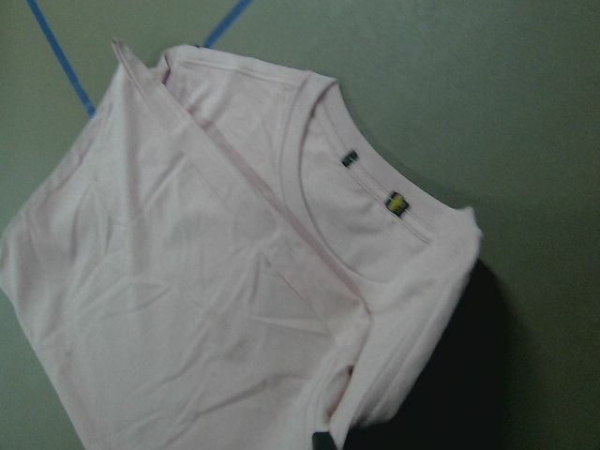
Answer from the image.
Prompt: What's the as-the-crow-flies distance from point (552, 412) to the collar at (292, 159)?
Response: 230 mm

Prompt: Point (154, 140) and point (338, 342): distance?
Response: 238 mm

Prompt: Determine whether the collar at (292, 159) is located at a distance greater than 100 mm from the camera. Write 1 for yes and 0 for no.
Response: 1

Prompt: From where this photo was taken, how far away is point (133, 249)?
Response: 390 mm

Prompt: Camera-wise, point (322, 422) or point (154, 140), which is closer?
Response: point (322, 422)

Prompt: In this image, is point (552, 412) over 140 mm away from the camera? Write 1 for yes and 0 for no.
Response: 1

